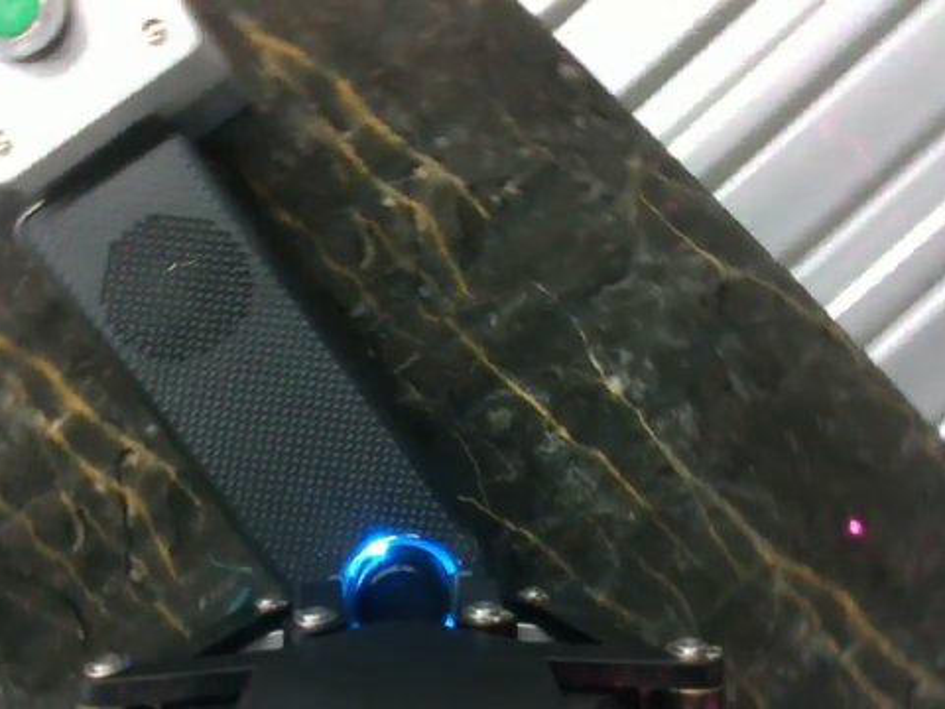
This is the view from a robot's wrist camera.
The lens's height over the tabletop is 314 mm.
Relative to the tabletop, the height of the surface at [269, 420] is 56 mm.
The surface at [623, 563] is 0 mm above the tabletop.
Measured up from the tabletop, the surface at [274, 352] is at 57 mm.
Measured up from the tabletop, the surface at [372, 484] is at 55 mm.
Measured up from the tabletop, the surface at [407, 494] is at 55 mm.
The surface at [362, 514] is 55 mm above the tabletop.
